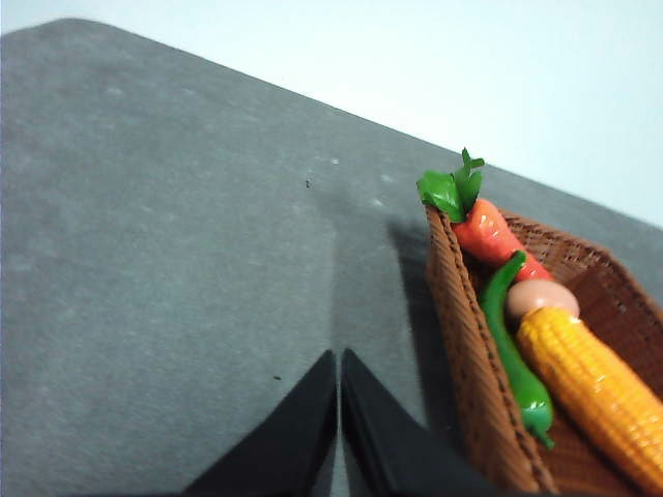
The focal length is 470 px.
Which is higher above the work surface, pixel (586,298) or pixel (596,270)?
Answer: pixel (596,270)
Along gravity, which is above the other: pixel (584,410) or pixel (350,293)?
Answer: pixel (584,410)
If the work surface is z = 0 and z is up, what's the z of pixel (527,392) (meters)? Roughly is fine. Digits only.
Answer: 0.05
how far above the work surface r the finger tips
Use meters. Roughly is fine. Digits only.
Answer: 0.12
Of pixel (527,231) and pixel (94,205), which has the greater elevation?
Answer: pixel (527,231)
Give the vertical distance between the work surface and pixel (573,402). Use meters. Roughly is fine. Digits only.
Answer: 0.03
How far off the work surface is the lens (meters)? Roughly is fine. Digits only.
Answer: 0.21
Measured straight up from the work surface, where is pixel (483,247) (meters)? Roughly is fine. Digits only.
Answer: 0.05
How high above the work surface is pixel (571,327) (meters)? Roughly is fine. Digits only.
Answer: 0.06
